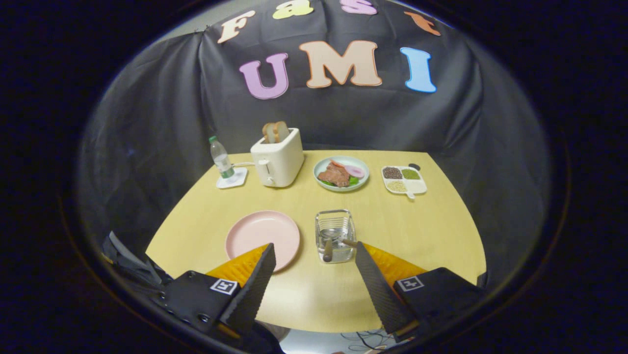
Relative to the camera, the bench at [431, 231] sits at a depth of 356 millimeters.
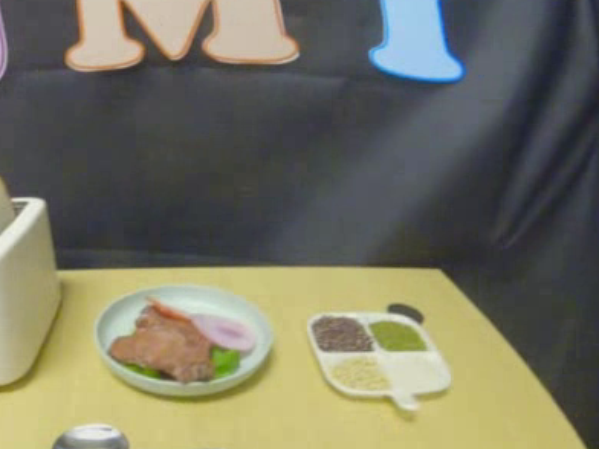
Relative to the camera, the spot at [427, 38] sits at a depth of 796 millimeters.
